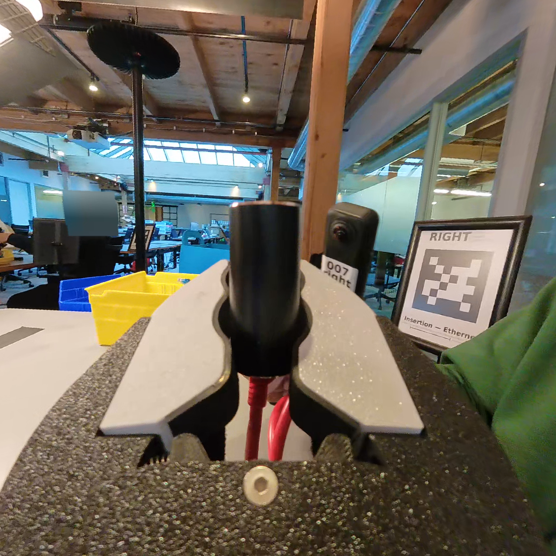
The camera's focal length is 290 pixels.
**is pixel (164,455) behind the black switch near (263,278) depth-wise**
nope

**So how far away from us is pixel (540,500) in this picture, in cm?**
24.8 centimetres

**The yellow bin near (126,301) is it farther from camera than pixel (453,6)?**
nope

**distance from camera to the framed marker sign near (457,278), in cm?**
67.0 centimetres

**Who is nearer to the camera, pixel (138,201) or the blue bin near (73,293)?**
the blue bin near (73,293)

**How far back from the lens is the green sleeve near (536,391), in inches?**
11.9 inches

